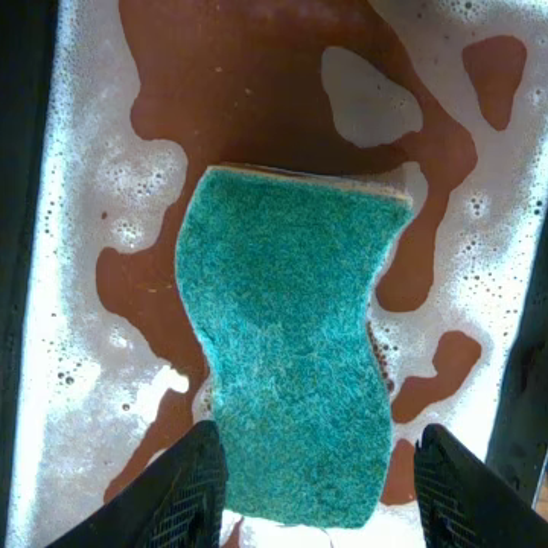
fingertips to the green sponge at (285,335):
6.5 cm
fingertips to the small red-stained tray at (11,229):
13.5 cm
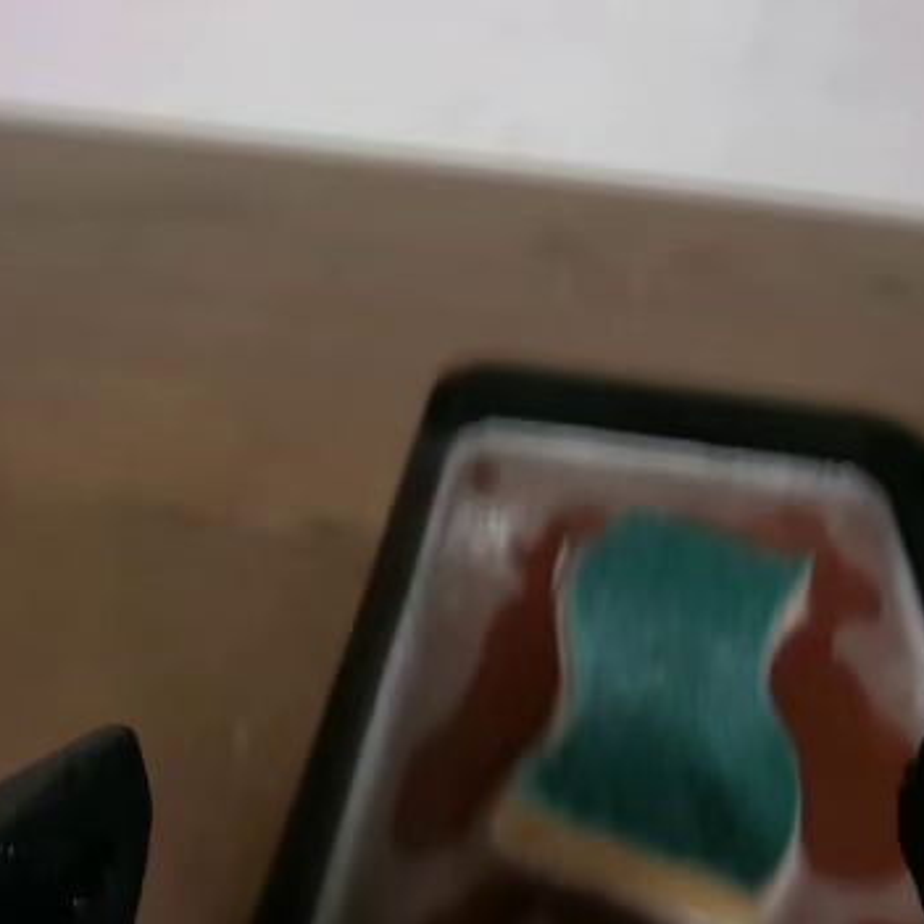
fingertips to the sponge at (667,691):
15.2 cm
